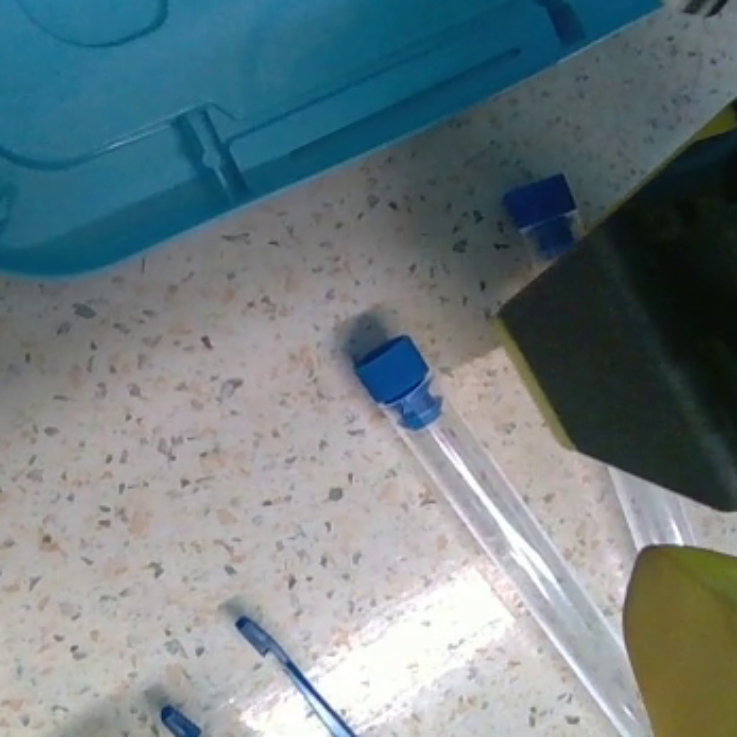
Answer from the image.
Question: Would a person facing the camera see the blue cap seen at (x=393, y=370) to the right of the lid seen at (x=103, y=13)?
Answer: No

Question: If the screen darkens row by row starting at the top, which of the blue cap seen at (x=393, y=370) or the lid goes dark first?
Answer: The lid

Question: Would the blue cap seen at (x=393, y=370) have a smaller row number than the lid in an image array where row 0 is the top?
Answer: No

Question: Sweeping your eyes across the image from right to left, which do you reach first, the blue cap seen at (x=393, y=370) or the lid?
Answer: The blue cap

